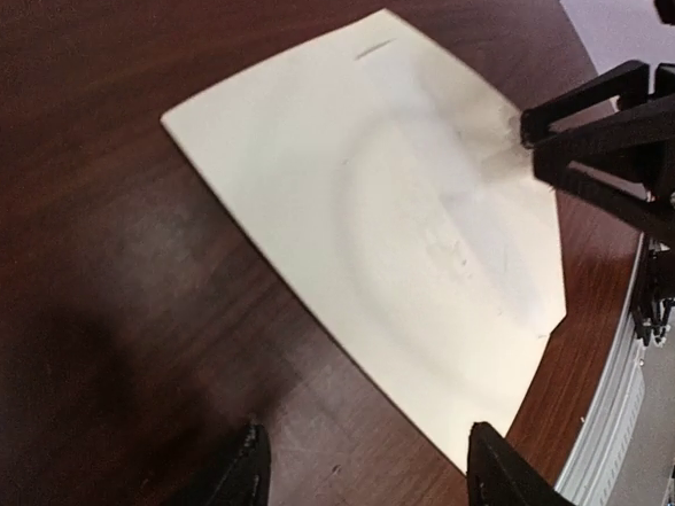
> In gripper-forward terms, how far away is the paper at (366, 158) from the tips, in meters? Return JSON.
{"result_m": 0.100}
